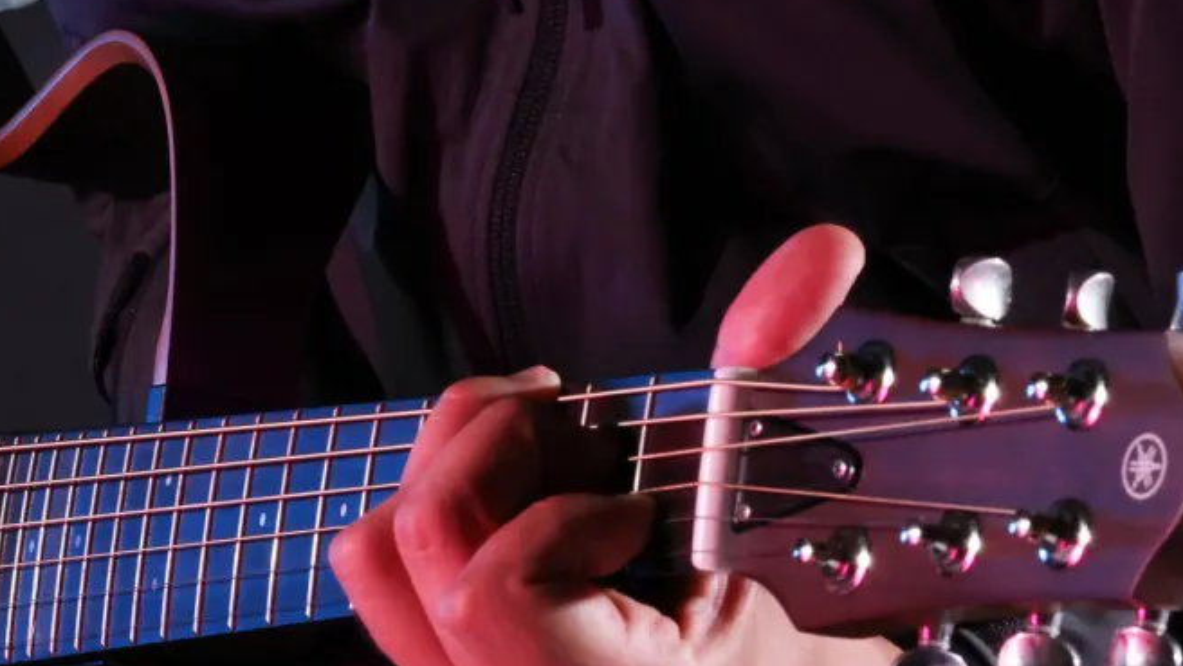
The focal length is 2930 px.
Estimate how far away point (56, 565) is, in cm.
75.7
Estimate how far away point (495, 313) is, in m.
0.761
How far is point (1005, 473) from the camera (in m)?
0.559
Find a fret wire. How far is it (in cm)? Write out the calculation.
Location: (112, 542)
Edge pixels: (105, 647), (119, 446)
Span in pixels = √((119 − 105)² + (647 − 446)²) = 201 px
Real span ≈ 5.0 cm
Distance from the camera = focal length × real span ÷ span in pixels = 2930 × 5.0 ÷ 201 = 72.9 cm
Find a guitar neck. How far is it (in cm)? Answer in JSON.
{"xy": [47, 555], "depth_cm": 76.0}
